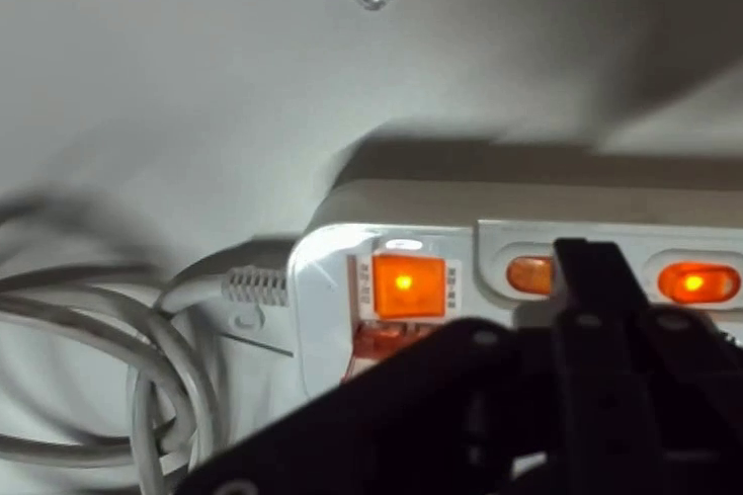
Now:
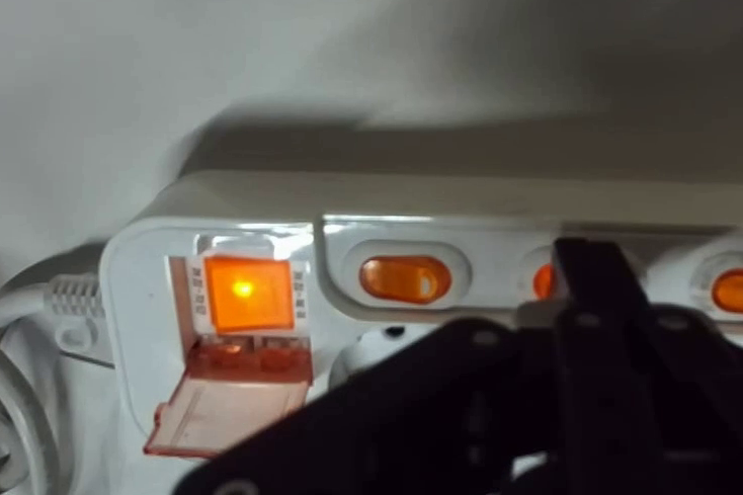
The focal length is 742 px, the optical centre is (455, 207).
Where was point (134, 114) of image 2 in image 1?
[299, 130]
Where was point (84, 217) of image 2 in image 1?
[249, 217]
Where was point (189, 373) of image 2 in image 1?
[355, 353]
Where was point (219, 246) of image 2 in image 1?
[388, 246]
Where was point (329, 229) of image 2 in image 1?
[482, 232]
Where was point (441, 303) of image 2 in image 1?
hidden
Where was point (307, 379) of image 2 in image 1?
hidden
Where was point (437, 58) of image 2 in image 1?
[567, 83]
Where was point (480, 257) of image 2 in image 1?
hidden
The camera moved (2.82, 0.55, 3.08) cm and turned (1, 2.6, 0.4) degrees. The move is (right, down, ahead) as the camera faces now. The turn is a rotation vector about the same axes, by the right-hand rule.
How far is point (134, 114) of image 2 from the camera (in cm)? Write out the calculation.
Same point in image 1: (299, 130)
Lens distortion: small
With the camera's turn undone = (299, 130) rotated by (-1, -2.6, -0.4) degrees = (263, 144)
Shift in x = 263 - 134 = 129 px
Pixels from centre = 263 - 455 = -192 px
Depth = (focal length * move right - pixels from centre * move ahead) / shift = (742 * 2.82 - (-192) * 3.08) / 129 = (2092.44 - (-591.36)) / 129 = 2683.8 / 129 = 20.8 cm
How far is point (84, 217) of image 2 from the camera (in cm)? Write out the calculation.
Same point in image 1: (249, 217)
Lens distortion: small
With the camera's turn undone = (249, 217) rotated by (-1, -2.6, -0.4) degrees = (212, 232)
Shift in x = 212 - 84 = 128 px
Pixels from centre = 212 - 455 = -243 px
Depth = (focal length * move right - pixels from centre * move ahead) / shift = (742 * 2.82 - (-243) * 3.08) / 128 = (2092.44 - (-748.44)) / 128 = 2840.88 / 128 = 22.2 cm
